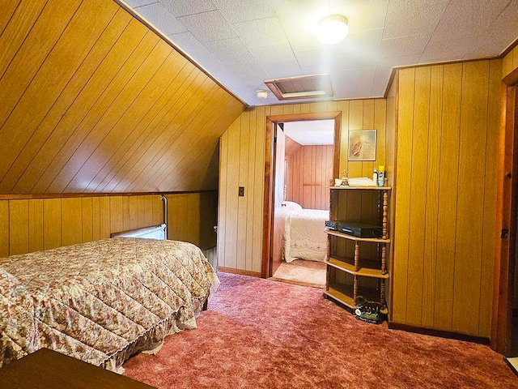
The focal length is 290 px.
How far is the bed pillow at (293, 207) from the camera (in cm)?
519.1
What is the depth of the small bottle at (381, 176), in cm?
275.6
